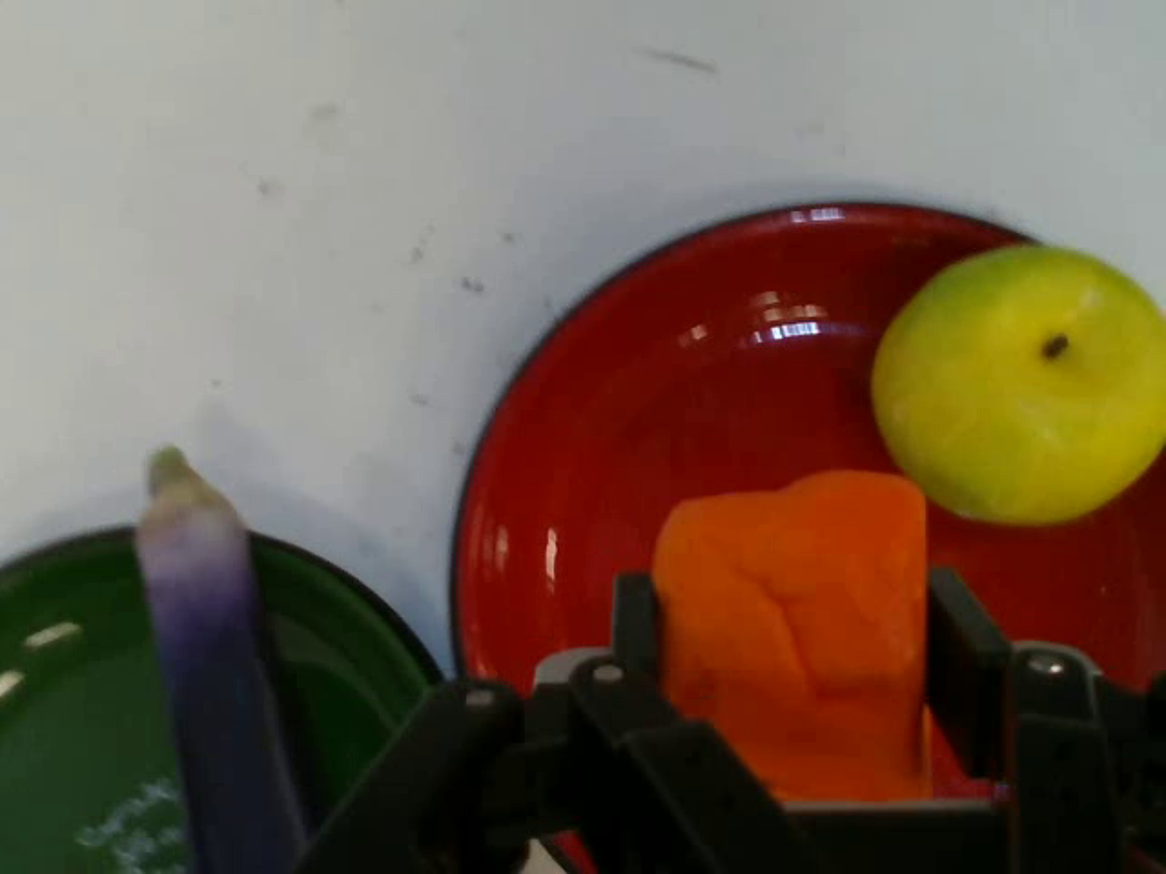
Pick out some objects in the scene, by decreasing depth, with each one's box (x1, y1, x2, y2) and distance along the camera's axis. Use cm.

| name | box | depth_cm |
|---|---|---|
| red plate | [454, 204, 1166, 690] | 37.2 |
| green plate | [0, 528, 439, 874] | 35.6 |
| purple eggplant | [135, 448, 308, 874] | 30.4 |
| yellow-green apple | [873, 244, 1166, 524] | 29.5 |

